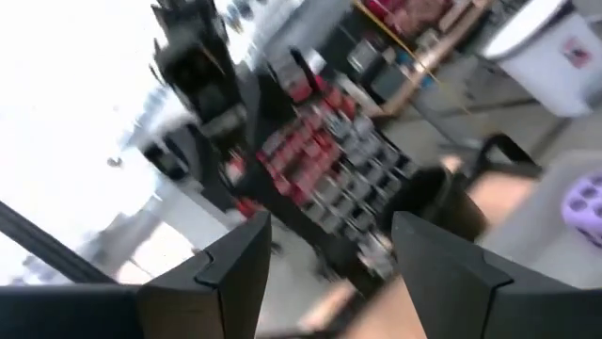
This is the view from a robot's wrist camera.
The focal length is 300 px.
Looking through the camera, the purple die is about 35cm away.
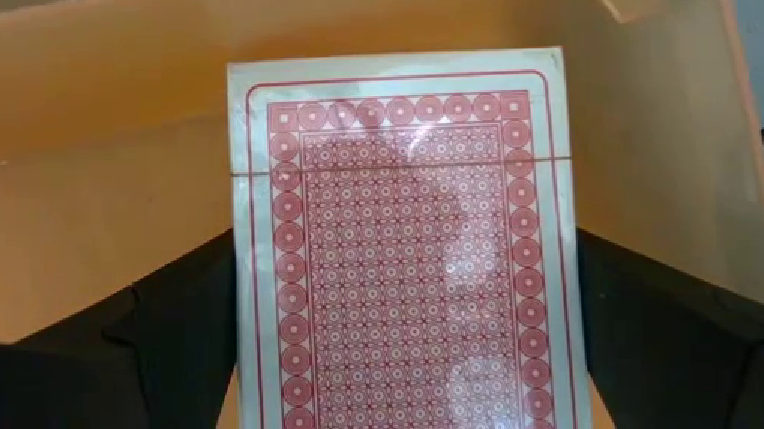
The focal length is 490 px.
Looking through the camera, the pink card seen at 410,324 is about 9cm away.
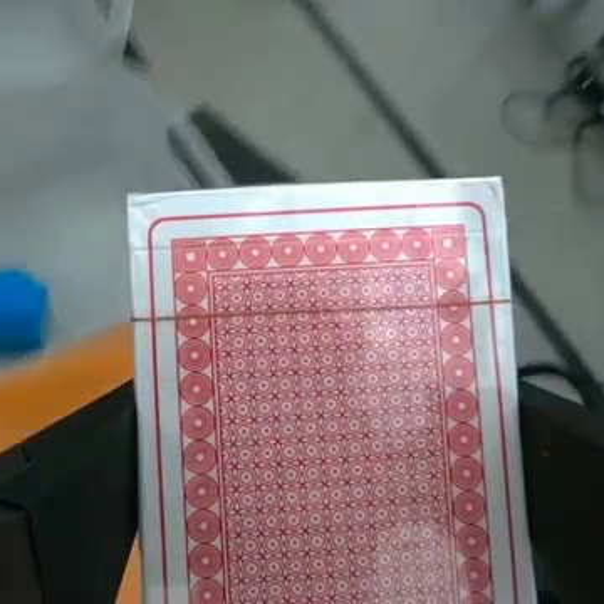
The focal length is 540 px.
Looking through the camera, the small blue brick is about 27cm away.
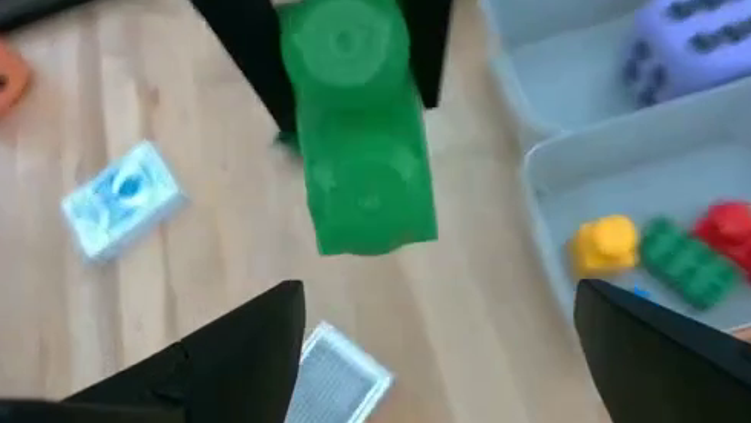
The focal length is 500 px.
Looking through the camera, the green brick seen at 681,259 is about 32cm away.
